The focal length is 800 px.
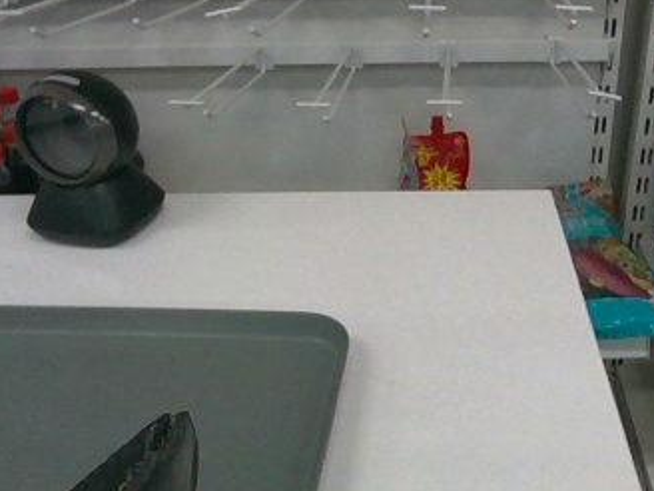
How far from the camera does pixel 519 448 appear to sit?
0.444 meters

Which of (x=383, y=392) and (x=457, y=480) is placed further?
(x=383, y=392)

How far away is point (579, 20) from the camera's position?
3.476 feet

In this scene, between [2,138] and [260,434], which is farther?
[2,138]

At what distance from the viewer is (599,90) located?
43.31 inches

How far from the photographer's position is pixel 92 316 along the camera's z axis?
0.572 meters

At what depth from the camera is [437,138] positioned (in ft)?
3.662

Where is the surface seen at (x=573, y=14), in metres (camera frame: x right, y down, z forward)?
(0.334, -0.314, 1.054)

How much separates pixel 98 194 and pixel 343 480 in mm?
350

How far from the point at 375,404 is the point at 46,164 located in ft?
1.156

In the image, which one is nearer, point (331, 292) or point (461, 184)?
point (331, 292)

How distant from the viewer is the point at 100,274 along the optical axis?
2.115 feet

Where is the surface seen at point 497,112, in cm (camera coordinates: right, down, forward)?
(24.7, -19.2, 113.6)

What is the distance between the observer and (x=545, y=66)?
3.599 feet

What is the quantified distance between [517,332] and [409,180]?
2.117ft

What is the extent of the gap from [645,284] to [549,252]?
37.0cm

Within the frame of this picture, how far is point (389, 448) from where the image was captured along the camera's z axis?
0.452 metres

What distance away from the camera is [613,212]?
1.161 m

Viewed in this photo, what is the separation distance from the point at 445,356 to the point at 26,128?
0.383 meters

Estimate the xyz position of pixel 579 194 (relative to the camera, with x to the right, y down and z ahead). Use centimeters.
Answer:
(37.0, -7.5, 113.8)

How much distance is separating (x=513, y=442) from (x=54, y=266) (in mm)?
392

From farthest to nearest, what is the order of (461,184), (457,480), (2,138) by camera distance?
1. (461,184)
2. (2,138)
3. (457,480)

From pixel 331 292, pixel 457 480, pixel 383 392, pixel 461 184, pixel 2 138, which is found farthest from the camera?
pixel 461 184
